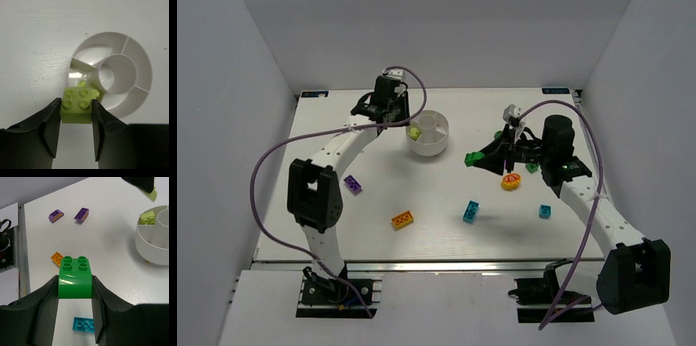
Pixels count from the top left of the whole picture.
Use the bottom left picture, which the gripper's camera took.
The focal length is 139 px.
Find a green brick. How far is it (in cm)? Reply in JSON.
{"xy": [75, 284], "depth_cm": 12.7}
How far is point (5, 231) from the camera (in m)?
0.627
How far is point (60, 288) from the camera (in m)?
0.126
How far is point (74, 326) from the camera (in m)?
0.341
